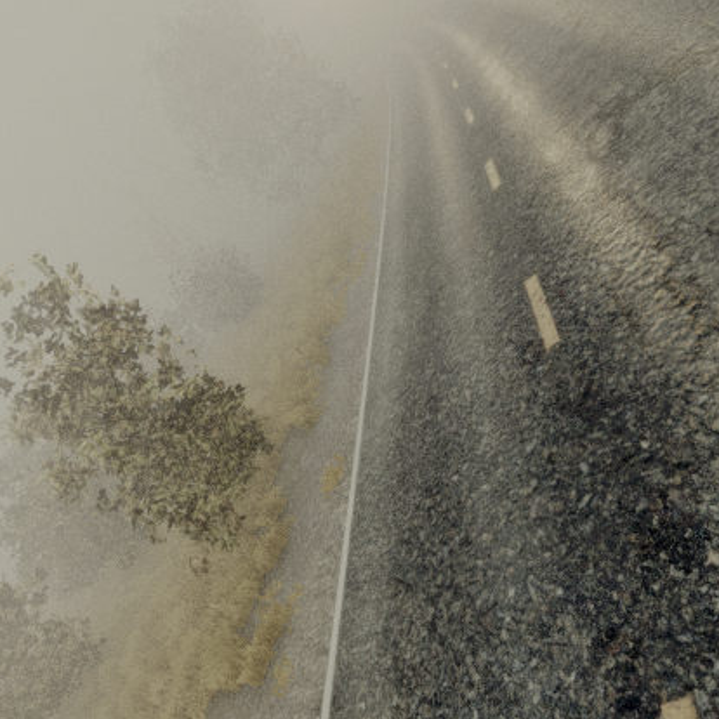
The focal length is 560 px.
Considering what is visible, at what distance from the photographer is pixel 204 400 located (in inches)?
325

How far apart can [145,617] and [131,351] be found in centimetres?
868

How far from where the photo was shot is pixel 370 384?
10.00 metres

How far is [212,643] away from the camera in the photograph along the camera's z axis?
27.4ft

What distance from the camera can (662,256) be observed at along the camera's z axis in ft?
18.3

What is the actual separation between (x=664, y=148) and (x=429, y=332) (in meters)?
3.78

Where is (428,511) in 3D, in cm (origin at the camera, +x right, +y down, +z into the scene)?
(71, 166, 624)

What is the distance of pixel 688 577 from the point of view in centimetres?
363

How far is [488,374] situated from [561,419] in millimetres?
1555

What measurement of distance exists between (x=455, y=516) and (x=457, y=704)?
1737 millimetres

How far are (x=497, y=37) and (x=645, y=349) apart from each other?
16152 millimetres

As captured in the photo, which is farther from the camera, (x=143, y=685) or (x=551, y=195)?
(x=143, y=685)

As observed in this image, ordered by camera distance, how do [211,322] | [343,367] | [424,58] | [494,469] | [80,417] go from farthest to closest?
[211,322] > [424,58] > [343,367] > [80,417] > [494,469]

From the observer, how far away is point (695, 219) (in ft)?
18.1

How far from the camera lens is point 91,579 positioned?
65.5 ft

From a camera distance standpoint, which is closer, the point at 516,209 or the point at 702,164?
the point at 702,164

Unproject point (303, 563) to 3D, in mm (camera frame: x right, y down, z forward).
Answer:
(-908, 3136, 8519)

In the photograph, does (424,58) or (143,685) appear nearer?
(143,685)

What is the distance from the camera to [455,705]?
14.5 ft

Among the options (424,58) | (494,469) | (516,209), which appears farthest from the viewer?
(424,58)

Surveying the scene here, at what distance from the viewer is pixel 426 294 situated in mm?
10081

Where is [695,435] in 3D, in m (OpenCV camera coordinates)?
(2.29, 0.52, 4.18)
